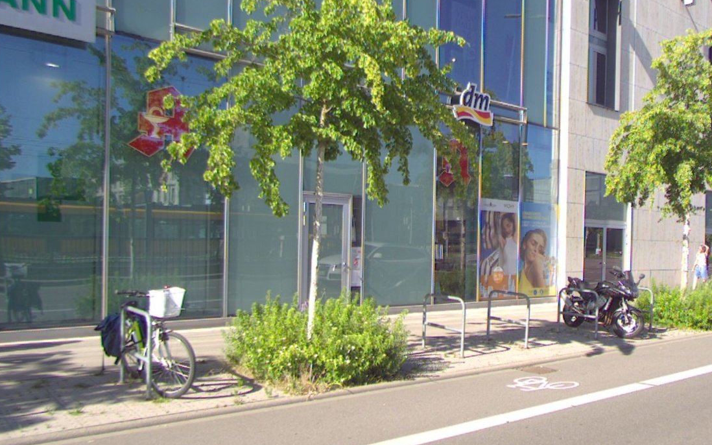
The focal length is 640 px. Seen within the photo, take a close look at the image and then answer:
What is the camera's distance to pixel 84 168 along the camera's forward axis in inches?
500

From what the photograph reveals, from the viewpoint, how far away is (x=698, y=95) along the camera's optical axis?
50.0ft

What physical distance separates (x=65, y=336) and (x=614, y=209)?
582 inches

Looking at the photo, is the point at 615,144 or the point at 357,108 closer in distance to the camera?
the point at 357,108

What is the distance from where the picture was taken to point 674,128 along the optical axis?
44.7 ft

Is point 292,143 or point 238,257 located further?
point 238,257

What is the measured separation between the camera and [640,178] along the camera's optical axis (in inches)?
580

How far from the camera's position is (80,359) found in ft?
27.4

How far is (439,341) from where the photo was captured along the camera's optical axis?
1032cm

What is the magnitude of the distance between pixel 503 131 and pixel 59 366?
14124 mm

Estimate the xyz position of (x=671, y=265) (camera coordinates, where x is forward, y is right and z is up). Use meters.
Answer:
(20.29, 10.29, -1.34)

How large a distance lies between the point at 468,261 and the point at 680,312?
7606 millimetres

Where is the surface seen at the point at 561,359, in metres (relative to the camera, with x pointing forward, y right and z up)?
(9.28, 3.05, -1.96)

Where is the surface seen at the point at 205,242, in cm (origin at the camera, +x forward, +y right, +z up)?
(1138, -259, -34)

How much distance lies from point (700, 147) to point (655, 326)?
4902mm

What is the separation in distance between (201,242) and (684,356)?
8.07m

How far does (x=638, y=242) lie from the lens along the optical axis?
19.1 meters

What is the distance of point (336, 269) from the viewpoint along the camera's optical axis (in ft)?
42.0

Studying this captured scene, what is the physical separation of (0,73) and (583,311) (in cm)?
1009

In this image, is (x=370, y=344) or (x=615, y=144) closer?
(x=370, y=344)

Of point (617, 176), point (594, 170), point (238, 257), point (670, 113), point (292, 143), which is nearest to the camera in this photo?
point (292, 143)

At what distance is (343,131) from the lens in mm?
8633

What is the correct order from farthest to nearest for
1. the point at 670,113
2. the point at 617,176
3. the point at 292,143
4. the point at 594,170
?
the point at 594,170 → the point at 617,176 → the point at 670,113 → the point at 292,143
